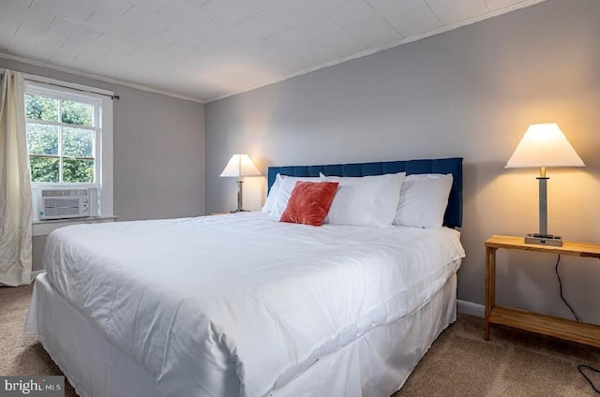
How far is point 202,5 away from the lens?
2.31 metres

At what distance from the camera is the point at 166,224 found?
7.76ft

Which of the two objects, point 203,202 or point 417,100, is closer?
point 417,100

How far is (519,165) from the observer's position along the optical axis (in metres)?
1.97

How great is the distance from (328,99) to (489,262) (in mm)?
2235

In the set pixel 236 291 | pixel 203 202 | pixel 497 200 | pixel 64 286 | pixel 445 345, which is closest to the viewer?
pixel 236 291

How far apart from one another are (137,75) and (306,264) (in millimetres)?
3684

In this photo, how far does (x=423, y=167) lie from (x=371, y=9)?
130 centimetres

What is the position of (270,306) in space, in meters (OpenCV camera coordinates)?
(-0.09, 0.33, 0.93)

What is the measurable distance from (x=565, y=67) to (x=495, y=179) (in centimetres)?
85

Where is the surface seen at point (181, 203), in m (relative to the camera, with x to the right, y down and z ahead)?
(-1.81, 0.08, 4.73)

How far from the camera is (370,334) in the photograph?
1.37 m

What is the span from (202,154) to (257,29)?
8.96 feet

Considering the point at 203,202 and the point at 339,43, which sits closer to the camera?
the point at 339,43

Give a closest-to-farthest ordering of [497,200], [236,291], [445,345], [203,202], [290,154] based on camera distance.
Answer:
[236,291] → [445,345] → [497,200] → [290,154] → [203,202]

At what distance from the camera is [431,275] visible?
71.2 inches

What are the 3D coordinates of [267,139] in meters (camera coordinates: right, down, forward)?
(-0.42, -0.78, 4.07)

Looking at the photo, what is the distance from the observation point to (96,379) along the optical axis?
1327 millimetres

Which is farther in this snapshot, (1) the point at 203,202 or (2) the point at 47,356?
(1) the point at 203,202

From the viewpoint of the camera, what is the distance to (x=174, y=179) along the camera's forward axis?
15.2 ft

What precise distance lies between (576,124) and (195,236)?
261 centimetres

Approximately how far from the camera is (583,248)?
180 cm

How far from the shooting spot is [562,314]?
2156 mm
